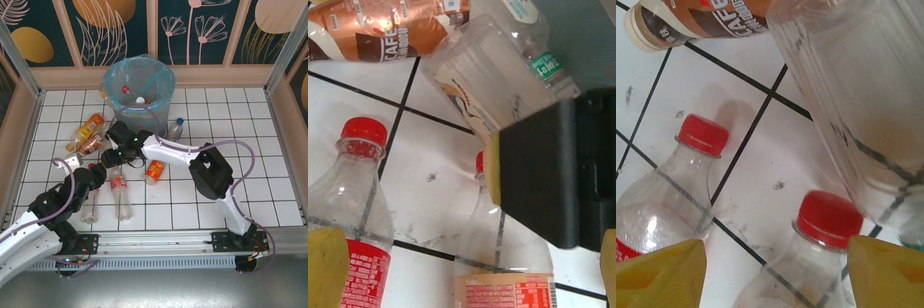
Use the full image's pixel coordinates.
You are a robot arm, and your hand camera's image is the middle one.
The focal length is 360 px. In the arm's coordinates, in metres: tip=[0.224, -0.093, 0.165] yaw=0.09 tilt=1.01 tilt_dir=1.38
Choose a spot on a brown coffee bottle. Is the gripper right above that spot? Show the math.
Brown coffee bottle: at (364, 25)
Spot straight below the gripper: (386, 275)
Gap right in the image ~ -0.033 m
Gap up in the image ~ 0.158 m
Image right, in the arm's axes = (cos(yaw), sin(yaw)) = (cos(0.09), sin(0.09)) = (0.996, 0.090)
Image up, in the arm's axes = (-sin(yaw), cos(yaw)) = (-0.090, 0.996)
Move = gap right * image right + gap up * image up = -0.033 * (0.996, 0.090) + 0.158 * (-0.090, 0.996) = (-0.047, 0.154) m
Goal = tip + move = (0.224, -0.093) + (-0.047, 0.154) = (0.177, 0.061) m
Length of the move = sqrt((-0.047)**2 + 0.154**2) = 0.161 m
Lined up (within 0.02 m)? 0.161 >= 0.02, so no
